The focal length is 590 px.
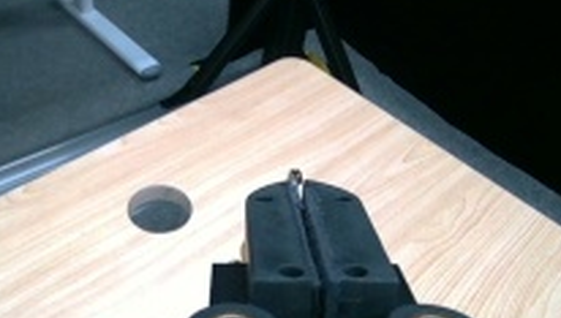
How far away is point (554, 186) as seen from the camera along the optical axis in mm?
1388

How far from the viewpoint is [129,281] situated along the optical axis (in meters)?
0.402

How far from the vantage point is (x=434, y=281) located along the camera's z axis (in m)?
0.448

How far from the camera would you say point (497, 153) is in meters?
1.470

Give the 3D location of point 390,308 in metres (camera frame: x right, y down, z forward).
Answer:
(0.015, 0.021, 0.081)

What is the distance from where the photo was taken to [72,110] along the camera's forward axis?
149.1 cm

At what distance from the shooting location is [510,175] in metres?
1.516

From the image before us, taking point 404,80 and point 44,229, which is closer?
point 44,229

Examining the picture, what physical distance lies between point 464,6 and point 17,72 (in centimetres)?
113.4

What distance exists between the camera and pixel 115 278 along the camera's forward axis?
0.402 m

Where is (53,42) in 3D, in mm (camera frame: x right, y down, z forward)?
(-658, -337, 1687)

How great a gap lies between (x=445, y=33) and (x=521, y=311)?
1.089 meters

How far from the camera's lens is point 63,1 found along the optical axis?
179.6cm

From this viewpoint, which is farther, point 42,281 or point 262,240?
point 42,281

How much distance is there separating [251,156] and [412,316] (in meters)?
0.442

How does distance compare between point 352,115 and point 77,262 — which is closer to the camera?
point 77,262

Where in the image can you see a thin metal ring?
(295, 180)

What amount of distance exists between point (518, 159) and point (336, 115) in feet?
3.257
